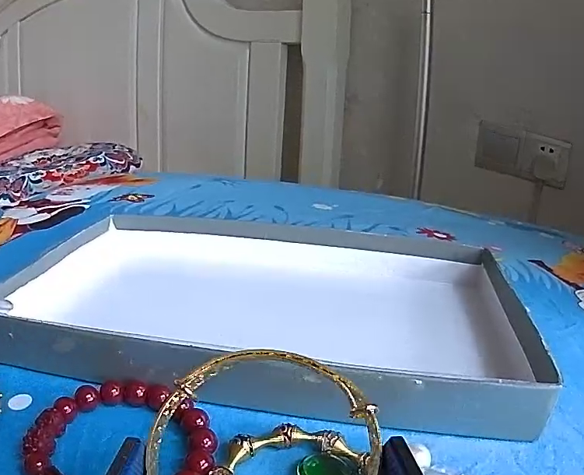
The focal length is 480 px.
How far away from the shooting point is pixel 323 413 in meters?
0.196

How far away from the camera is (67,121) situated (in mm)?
1262

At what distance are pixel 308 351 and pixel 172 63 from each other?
97.3cm

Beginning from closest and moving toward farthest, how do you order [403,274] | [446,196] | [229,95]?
[403,274] < [446,196] < [229,95]

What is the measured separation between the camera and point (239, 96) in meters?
0.996

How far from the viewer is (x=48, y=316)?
0.875 feet

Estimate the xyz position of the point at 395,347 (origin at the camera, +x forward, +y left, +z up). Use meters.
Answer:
(0.254, -0.057, -0.059)

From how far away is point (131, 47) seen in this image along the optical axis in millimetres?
1092

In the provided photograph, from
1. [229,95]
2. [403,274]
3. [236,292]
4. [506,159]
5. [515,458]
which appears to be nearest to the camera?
[515,458]

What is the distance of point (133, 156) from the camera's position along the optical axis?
0.944m

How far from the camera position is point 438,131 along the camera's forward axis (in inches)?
34.42

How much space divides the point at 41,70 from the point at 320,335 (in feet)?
4.571

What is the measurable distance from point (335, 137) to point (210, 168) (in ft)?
1.024

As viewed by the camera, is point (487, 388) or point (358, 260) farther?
point (358, 260)

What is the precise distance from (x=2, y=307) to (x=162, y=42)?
978 millimetres

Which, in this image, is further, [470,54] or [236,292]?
[470,54]

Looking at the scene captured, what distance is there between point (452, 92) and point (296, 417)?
0.794 metres

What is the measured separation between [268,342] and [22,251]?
0.268m

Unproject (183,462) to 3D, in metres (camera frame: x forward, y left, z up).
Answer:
(0.170, 0.043, -0.087)

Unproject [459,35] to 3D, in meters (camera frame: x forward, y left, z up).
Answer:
(0.808, -0.310, 0.388)

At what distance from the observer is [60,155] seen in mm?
935

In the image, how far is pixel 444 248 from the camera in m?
0.338

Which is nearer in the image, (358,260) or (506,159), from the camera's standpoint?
(358,260)
